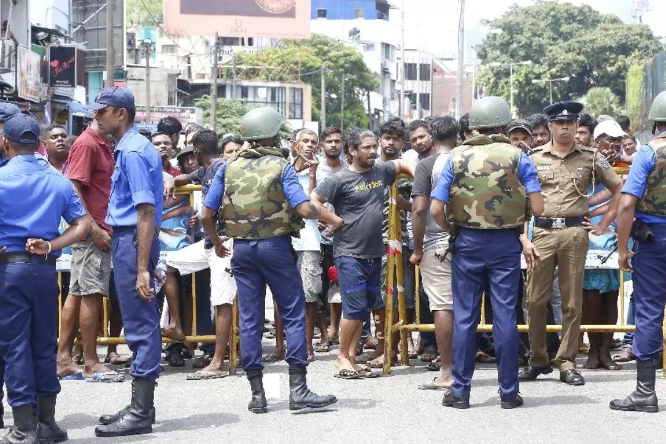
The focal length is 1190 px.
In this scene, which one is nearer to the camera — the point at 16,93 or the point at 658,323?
the point at 658,323

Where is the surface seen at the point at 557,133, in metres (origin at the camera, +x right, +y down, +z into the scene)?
(1.64, -0.65, 8.66)

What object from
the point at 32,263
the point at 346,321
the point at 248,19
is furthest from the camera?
the point at 248,19

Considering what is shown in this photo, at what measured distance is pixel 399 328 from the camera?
31.1 feet

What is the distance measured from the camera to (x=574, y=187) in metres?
8.64

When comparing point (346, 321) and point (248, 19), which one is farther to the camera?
point (248, 19)

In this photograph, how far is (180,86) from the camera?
7122cm

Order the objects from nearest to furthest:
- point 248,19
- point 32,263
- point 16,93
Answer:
point 32,263 → point 16,93 → point 248,19

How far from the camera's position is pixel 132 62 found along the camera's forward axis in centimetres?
7530

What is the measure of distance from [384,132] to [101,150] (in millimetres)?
2457

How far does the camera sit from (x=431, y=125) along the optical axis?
8952 mm

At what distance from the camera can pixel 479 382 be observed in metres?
8.90

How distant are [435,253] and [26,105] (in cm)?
2569

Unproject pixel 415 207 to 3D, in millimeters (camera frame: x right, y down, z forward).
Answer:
(602, -103, 8628)

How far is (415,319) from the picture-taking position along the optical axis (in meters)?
9.79

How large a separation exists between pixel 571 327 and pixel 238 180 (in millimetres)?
2760

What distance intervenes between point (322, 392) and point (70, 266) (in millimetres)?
2706

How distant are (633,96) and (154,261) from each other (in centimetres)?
3229

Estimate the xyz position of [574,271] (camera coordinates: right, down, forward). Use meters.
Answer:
(1.77, 0.36, 8.68)

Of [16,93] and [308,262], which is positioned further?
[16,93]

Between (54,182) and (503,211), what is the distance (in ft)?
9.39

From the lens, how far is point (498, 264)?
7833 mm

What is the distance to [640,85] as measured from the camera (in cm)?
3612
